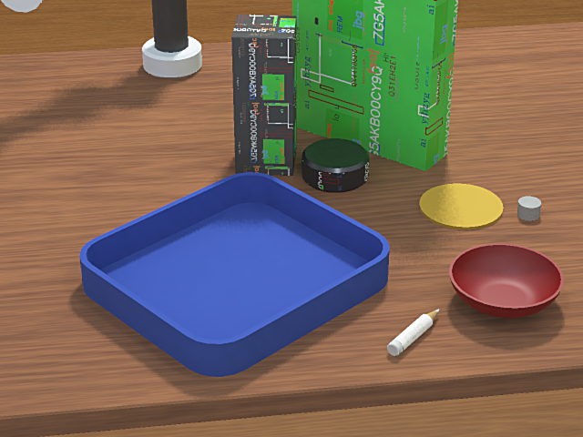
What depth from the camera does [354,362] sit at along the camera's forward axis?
4.334ft

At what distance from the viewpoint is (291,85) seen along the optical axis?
1.573m

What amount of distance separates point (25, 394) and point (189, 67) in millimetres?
724

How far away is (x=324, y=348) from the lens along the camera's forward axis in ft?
4.401

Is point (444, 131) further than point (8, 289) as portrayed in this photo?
Yes

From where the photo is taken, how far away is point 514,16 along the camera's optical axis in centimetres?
426.2

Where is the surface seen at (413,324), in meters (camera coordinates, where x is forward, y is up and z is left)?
(1.352, -0.111, -0.127)

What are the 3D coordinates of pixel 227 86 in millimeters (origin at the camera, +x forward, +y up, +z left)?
(1859, 191, 92)

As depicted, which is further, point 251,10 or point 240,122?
point 251,10

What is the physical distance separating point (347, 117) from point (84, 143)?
1.150 feet

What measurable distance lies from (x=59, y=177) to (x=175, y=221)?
0.688ft

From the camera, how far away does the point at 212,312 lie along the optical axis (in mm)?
1389

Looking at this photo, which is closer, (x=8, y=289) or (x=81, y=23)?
(x=8, y=289)

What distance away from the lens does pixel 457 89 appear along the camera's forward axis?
6.064 feet

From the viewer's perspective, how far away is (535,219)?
1.551 m

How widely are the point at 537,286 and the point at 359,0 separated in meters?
0.428

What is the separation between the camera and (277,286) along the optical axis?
4.693ft
